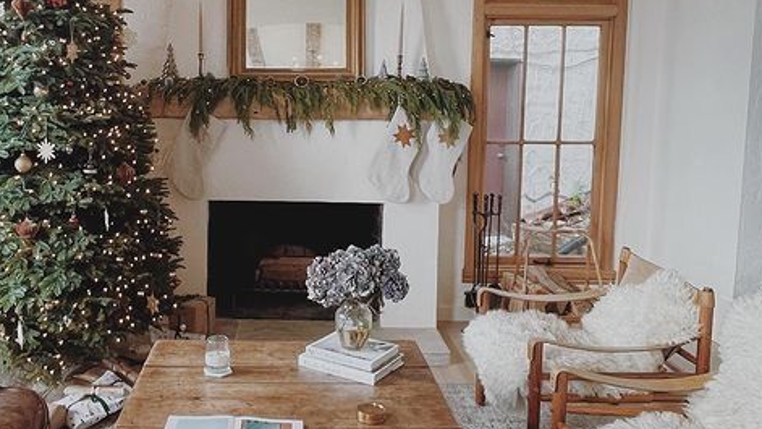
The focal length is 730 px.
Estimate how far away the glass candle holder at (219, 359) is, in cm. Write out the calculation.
Endpoints: (217, 334), (217, 378)
Actual size ≈ 14.4 cm
Size in the image = 378 − 334 = 44 px
Depth = focal length × actual size ÷ size in the image = 730 × 14.4 ÷ 44 = 238.9 cm
